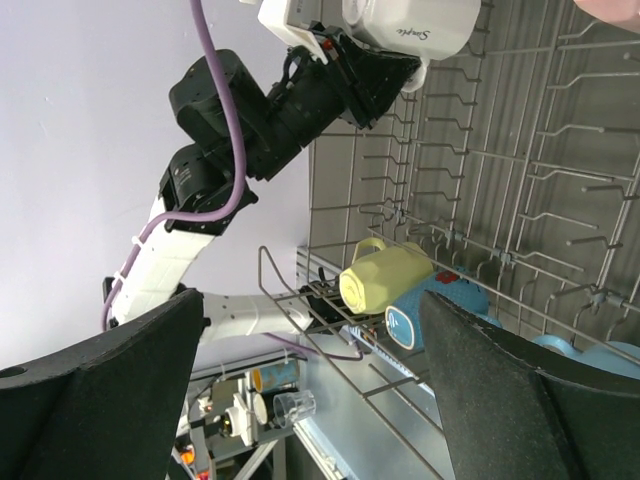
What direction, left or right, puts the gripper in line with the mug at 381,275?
right

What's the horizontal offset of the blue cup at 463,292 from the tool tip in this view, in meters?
0.172 to the right

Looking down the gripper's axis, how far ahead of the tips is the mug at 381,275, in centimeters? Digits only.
21.1

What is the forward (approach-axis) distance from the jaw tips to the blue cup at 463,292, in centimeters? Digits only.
16.9

